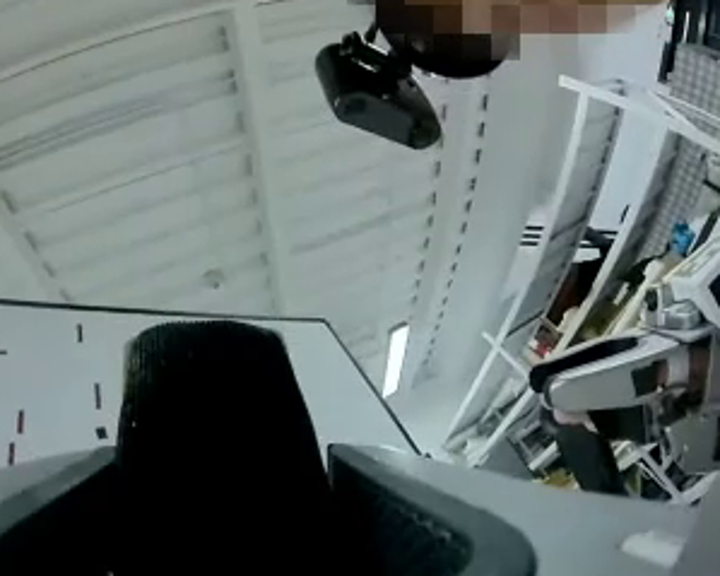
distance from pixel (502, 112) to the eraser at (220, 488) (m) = 3.53
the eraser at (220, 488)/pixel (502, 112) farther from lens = pixel (502, 112)
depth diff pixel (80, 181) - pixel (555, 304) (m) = -1.89
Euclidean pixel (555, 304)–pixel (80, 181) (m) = 3.80
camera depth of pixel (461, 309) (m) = 4.54
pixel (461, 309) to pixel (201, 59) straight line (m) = 3.85
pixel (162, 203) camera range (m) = 1.87
